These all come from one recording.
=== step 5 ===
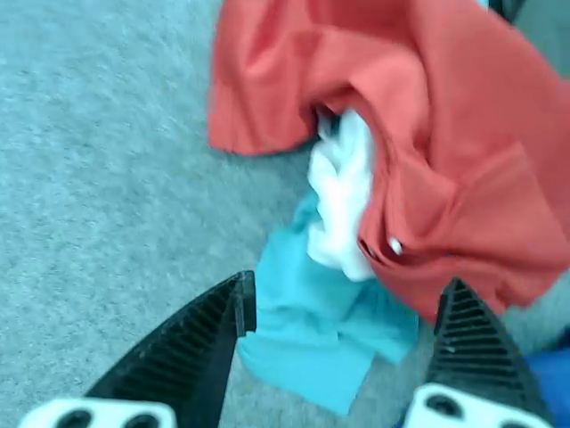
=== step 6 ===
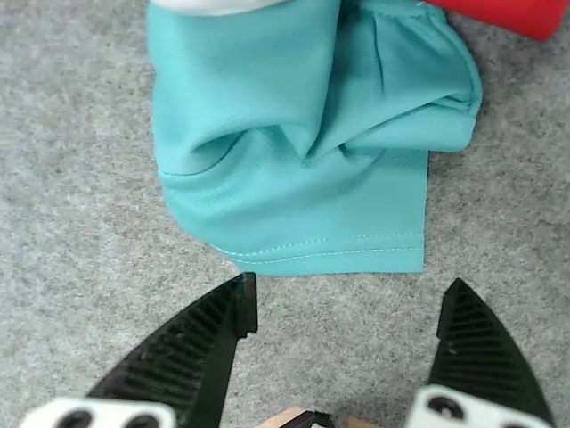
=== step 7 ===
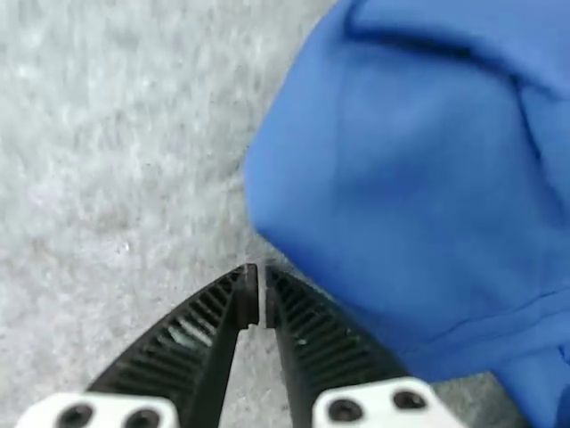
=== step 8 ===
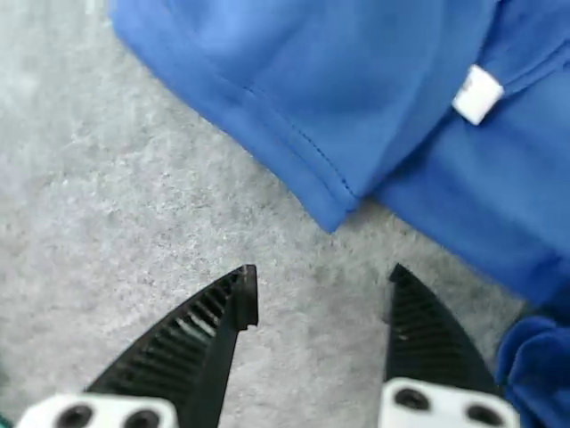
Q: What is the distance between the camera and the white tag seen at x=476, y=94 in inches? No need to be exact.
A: 5 inches.
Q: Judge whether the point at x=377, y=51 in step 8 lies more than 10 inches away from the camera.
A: No.
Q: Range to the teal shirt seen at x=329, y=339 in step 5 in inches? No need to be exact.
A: 10 inches.
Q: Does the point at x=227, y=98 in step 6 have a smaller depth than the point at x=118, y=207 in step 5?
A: Yes.
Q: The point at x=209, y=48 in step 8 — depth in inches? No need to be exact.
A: 5 inches.
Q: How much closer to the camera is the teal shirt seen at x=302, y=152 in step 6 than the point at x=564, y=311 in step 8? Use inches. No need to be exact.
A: 1 inch.
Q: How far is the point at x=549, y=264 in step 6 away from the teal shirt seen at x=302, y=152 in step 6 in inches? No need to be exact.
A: 5 inches.
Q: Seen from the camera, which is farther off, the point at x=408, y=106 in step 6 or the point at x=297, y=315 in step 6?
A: The point at x=297, y=315 in step 6.
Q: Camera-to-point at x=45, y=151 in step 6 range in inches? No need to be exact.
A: 7 inches.
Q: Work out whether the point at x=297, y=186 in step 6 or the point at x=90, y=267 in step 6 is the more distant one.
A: The point at x=90, y=267 in step 6.
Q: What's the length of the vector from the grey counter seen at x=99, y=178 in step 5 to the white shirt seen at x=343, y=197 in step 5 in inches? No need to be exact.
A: 6 inches.
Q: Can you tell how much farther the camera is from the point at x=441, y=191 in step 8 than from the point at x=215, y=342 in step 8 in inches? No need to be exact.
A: 2 inches.
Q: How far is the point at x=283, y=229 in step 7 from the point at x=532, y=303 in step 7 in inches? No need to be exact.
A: 3 inches.
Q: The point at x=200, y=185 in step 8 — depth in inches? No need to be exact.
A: 6 inches.
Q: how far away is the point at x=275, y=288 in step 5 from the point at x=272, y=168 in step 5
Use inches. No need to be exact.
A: 3 inches.
